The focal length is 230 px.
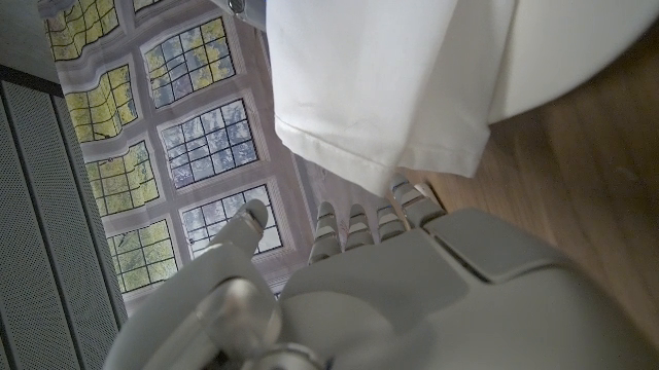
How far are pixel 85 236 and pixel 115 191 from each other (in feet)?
2.282

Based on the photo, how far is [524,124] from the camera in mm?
113

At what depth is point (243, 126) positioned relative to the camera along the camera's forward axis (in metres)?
0.625

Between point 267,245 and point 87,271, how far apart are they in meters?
1.125

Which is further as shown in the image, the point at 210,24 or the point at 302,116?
the point at 210,24

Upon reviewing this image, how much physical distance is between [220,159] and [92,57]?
1.811 feet

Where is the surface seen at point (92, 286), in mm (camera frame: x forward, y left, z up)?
(1100, 1115, -419)

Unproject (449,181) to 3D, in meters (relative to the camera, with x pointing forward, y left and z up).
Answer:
(0.215, -0.117, 0.009)

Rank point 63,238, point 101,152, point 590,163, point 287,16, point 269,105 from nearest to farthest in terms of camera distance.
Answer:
1. point 590,163
2. point 287,16
3. point 269,105
4. point 101,152
5. point 63,238

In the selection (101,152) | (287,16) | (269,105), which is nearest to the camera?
(287,16)

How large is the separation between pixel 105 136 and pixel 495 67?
100.5 cm

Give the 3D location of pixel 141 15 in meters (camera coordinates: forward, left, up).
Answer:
(0.673, 0.537, 0.474)

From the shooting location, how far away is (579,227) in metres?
0.100

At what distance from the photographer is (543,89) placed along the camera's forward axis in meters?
0.078

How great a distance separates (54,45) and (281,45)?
1134mm

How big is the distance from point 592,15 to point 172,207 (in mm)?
796

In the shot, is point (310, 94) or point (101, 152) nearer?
point (310, 94)

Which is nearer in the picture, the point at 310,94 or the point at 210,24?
the point at 310,94

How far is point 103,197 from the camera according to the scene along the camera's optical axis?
70.1 cm

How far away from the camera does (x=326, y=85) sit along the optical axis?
118 mm

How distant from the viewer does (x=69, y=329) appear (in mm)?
1049

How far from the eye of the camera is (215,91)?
635mm

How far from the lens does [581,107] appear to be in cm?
8.6
